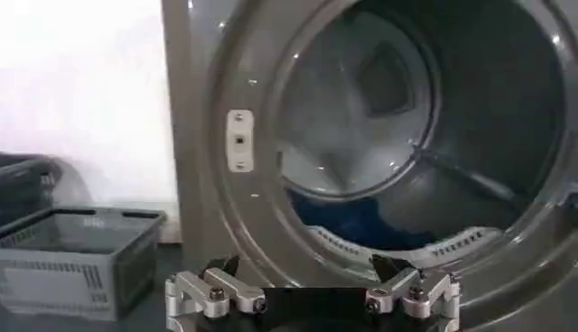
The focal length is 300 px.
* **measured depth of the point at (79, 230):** 653 mm
